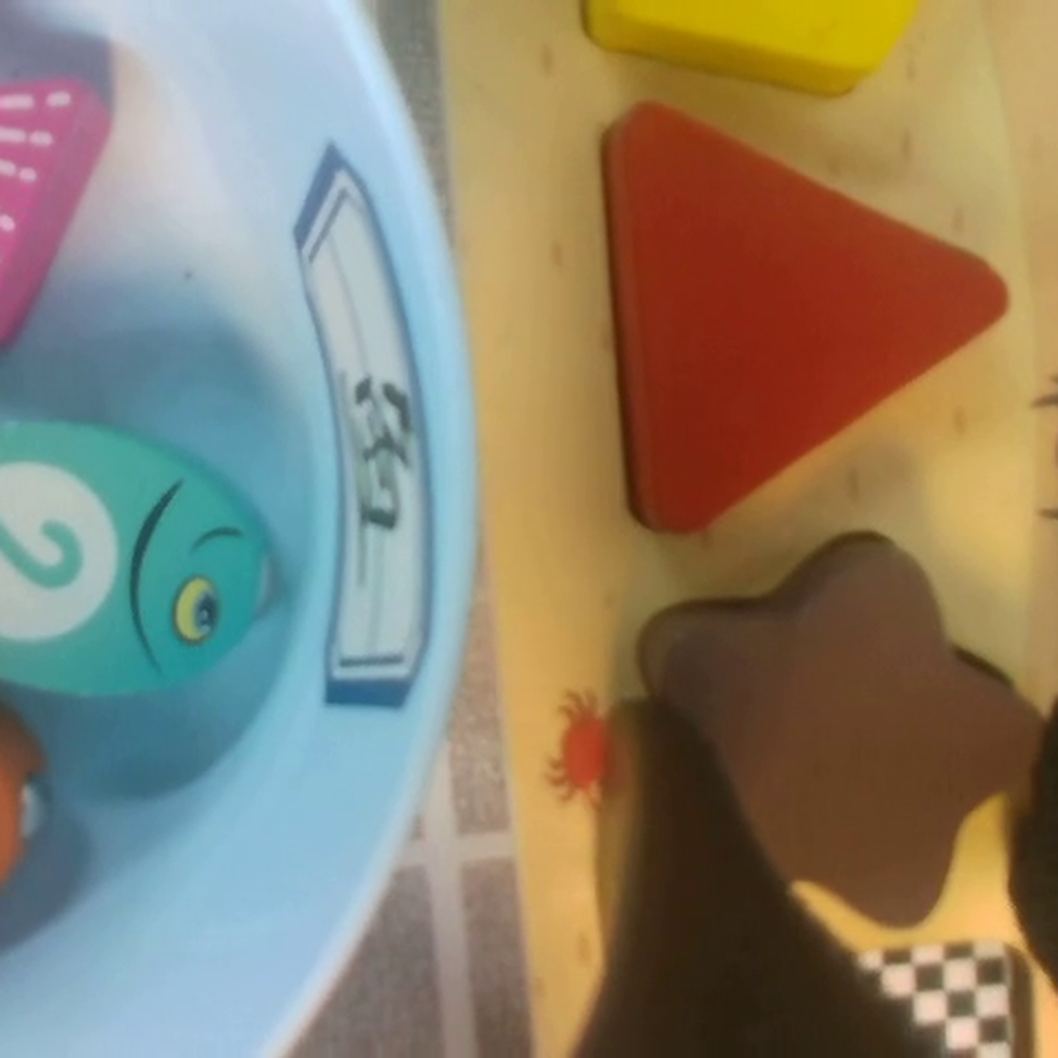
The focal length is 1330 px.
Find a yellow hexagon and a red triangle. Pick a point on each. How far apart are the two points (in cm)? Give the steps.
Yellow hexagon: at (750, 36), depth ≈ 10.9 cm
Red triangle: at (750, 311), depth ≈ 11.3 cm
Offset in the image plane ≈ 2.2 cm
Depth offset = 11.3 − 10.9 = 0.4 cm
Distance = √(offset in the image plane² + depth offset²) = √(2.2² + 0.4²) = 2.2 cm
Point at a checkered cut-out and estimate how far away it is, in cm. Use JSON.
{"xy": [944, 997], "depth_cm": 12.8}
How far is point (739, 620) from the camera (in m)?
0.116
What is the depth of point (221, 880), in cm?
10.6
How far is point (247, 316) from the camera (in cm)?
11.9
